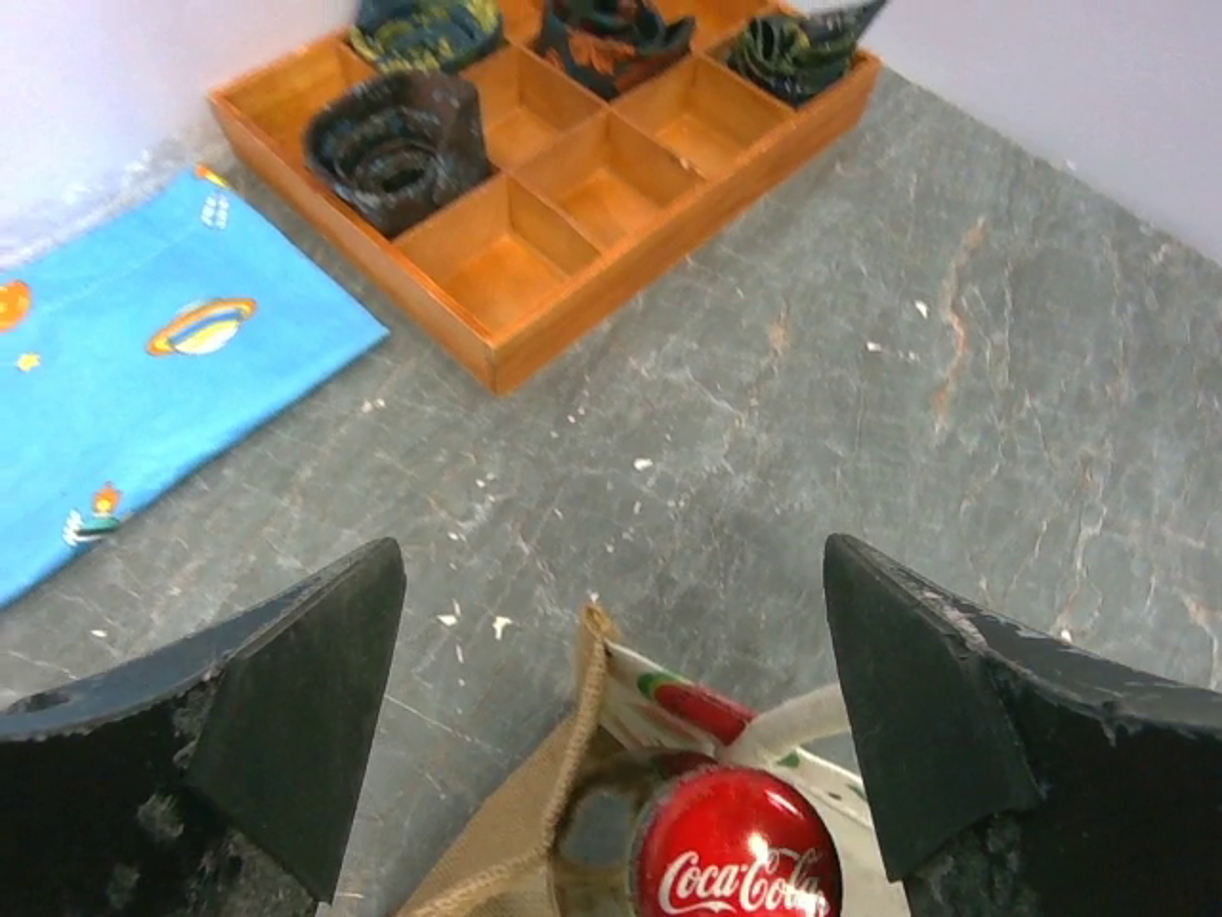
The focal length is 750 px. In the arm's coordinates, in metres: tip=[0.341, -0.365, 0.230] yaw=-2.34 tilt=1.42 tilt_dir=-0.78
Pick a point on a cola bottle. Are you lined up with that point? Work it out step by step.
Cola bottle: at (669, 831)
Going straight down, the gripper lands at: (604, 636)
Offset right in the image ≈ 0.007 m
Offset up in the image ≈ -0.053 m
Image right, in the arm's axes = (cos(yaw), sin(yaw)) = (cos(-2.34), sin(-2.34)) = (-0.696, -0.718)
Image up, in the arm's axes = (-sin(yaw), cos(yaw)) = (0.718, -0.696)
Move = offset right * image right + offset up * image up = 0.007 * (-0.696, -0.718) + (-0.053) * (0.718, -0.696) = (-0.043, 0.032) m
Target = tip + move = (0.341, -0.365) + (-0.043, 0.032) = (0.298, -0.333) m
Length of the move = sqrt((-0.043)^2 + 0.032^2) = 0.054 m
Lined up (within 0.02 m)? 0.054 >= 0.02, so no
